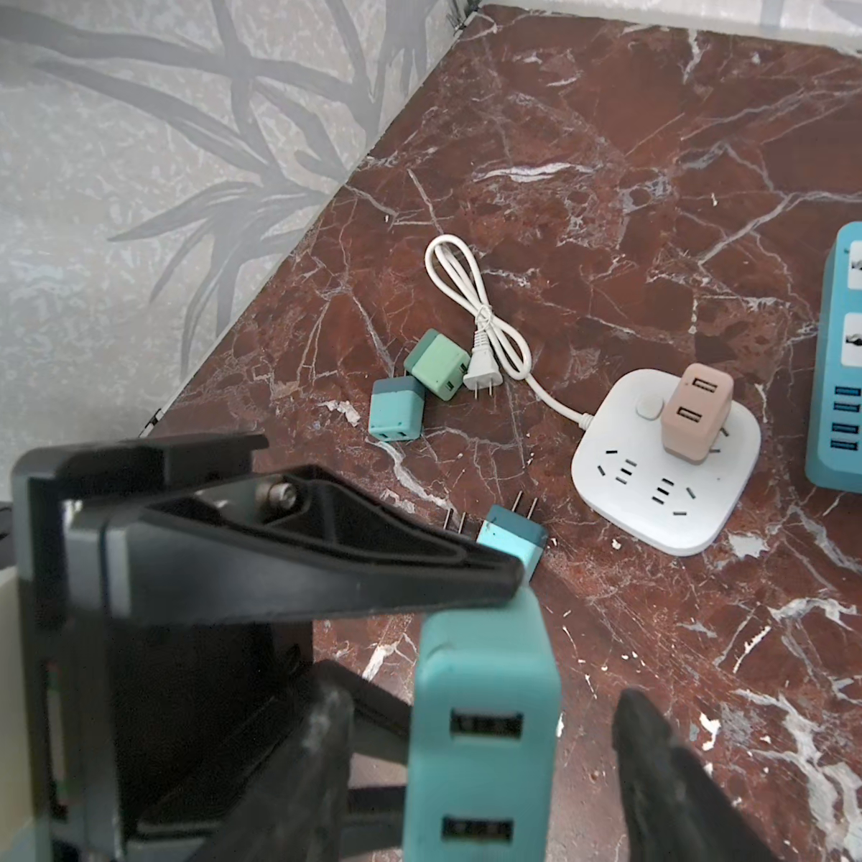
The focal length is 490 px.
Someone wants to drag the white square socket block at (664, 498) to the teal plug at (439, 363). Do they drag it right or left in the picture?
Left.
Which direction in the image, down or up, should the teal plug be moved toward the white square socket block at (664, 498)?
Down.
